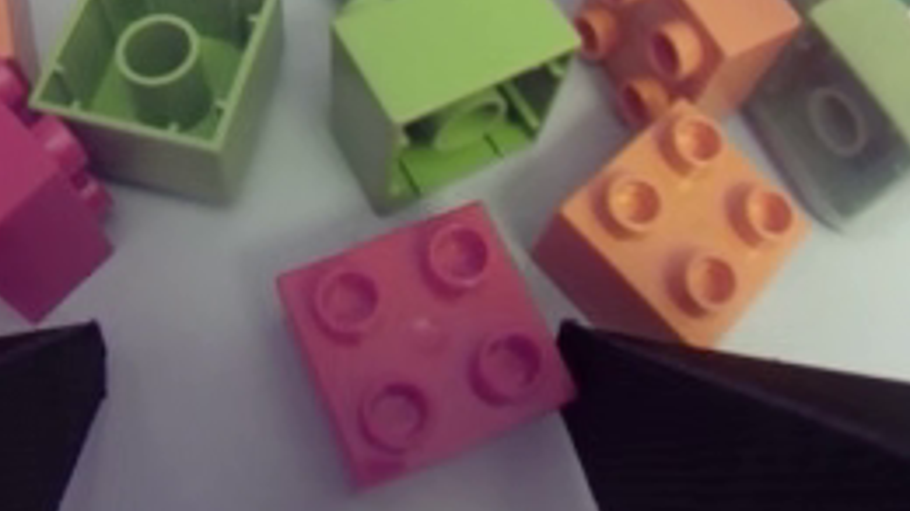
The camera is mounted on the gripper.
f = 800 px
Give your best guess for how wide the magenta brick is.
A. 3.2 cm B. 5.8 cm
A
